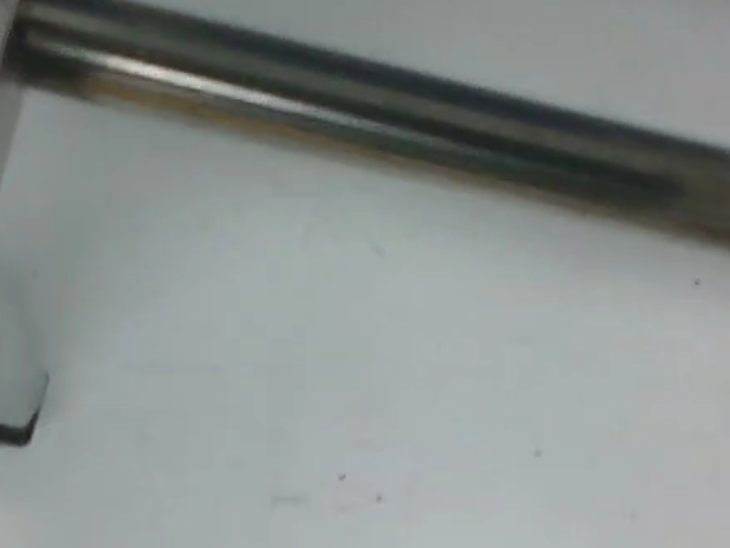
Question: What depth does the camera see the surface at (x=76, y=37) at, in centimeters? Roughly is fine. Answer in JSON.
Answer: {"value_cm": 15}

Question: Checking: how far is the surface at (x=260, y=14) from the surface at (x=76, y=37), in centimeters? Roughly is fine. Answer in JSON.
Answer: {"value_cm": 9}

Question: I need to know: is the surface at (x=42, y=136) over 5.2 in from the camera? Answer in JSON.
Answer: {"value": true}

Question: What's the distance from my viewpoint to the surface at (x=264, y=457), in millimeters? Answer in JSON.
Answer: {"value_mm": 221}

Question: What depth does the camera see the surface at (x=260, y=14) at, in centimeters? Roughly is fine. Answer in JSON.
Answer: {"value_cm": 24}

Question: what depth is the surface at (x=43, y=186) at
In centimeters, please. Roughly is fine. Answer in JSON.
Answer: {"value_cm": 22}

